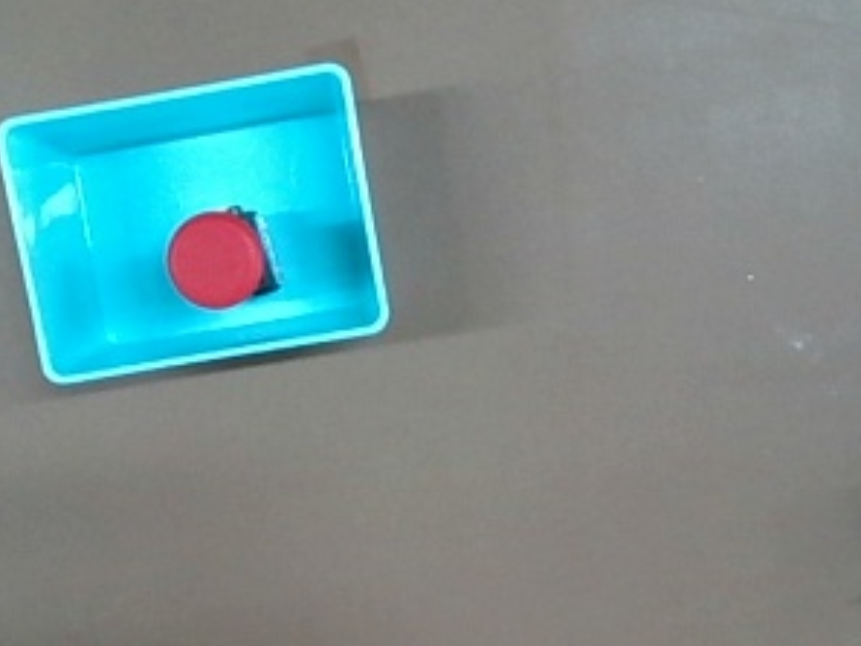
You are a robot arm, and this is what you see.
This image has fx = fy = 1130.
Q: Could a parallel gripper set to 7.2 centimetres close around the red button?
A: yes
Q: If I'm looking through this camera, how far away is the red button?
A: 44.5 centimetres
